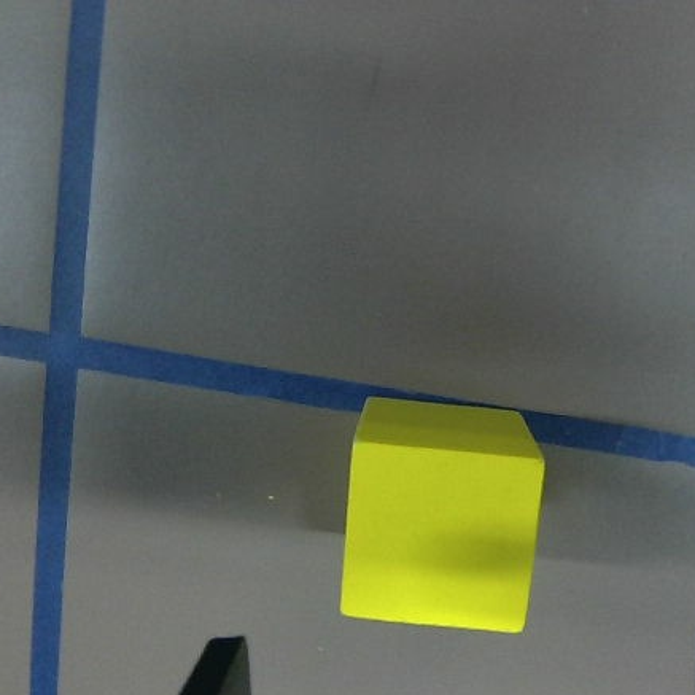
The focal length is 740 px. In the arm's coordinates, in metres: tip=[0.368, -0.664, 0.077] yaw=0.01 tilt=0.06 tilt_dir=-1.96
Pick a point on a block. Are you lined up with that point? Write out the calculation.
Block: at (442, 516)
Where the gripper would land: (464, 596)
Offset right in the image ≈ -0.005 m
Offset up in the image ≈ 0.021 m
Image right, in the arm's axes = (cos(yaw), sin(yaw)) = (cos(0.01), sin(0.01)) = (1.000, 0.010)
Image up, in the arm's axes = (-sin(yaw), cos(yaw)) = (-0.010, 1.000)
Move = offset right × image right + offset up × image up = -0.005 × (1.000, 0.010) + 0.021 × (-0.010, 1.000) = (-0.005, 0.021) m
Target = tip + move = (0.368, -0.664) + (-0.005, 0.021) = (0.363, -0.643) m
Length of the move = √((-0.005)² + 0.021²) = 0.022 m
Lined up (within 0.02 m)? 0.022 ≥ 0.02, so no
